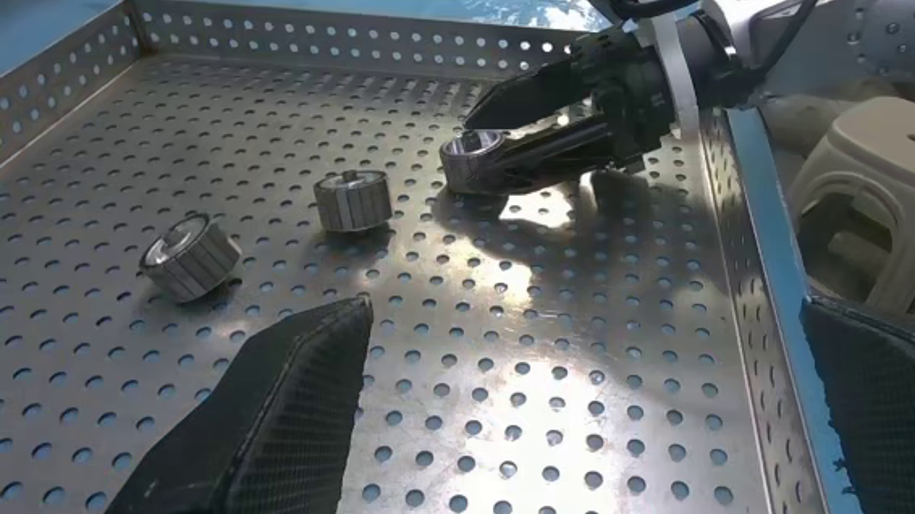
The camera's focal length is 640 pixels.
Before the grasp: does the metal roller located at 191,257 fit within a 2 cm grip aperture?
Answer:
No.
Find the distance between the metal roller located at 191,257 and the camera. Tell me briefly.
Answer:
I'd say 27.0 cm.
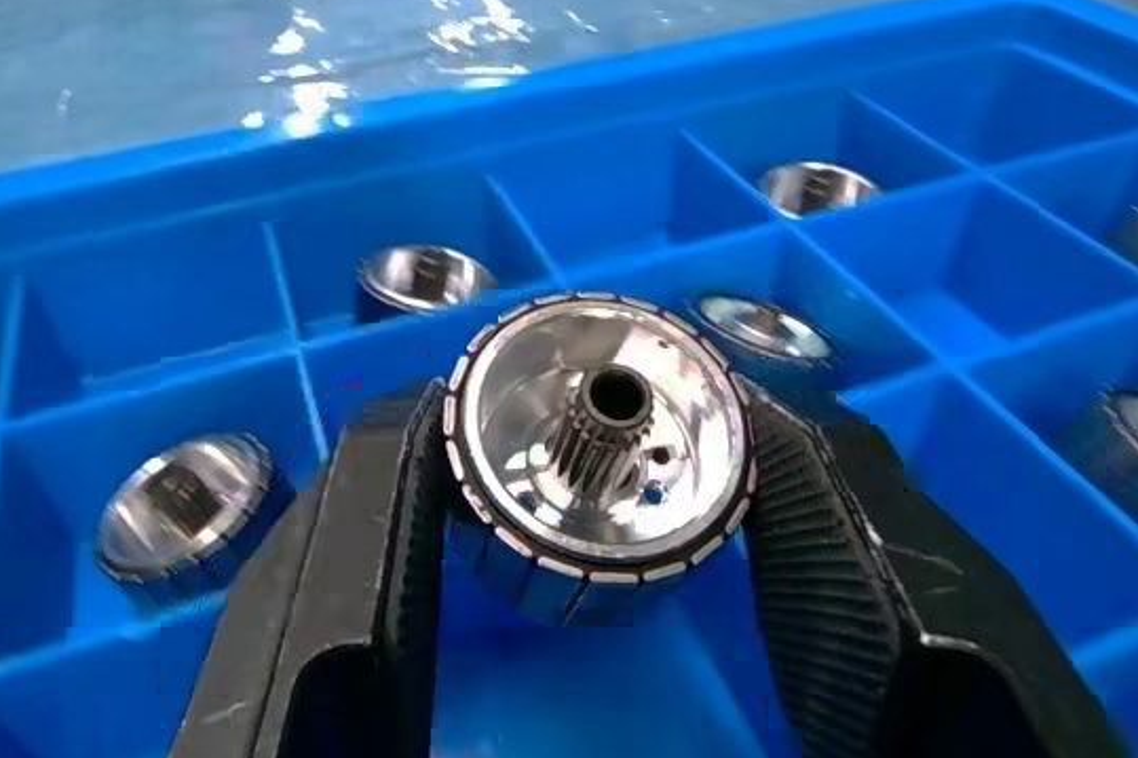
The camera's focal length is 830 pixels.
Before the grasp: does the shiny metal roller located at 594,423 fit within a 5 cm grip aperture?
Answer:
Yes.
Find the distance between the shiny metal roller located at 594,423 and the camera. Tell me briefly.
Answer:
I'd say 8.5 cm.
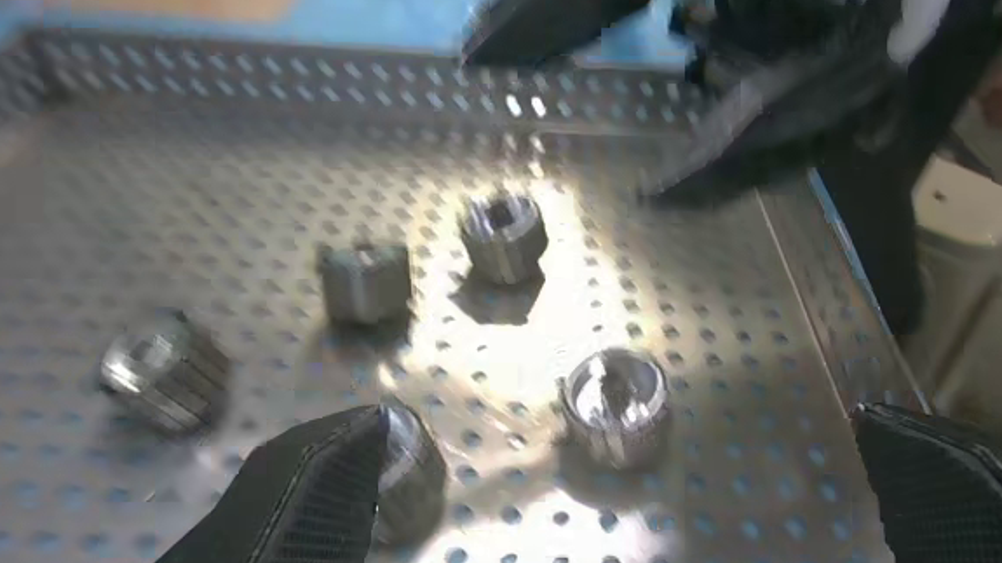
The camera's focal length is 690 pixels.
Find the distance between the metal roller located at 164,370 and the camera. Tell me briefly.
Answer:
I'd say 22.1 cm.
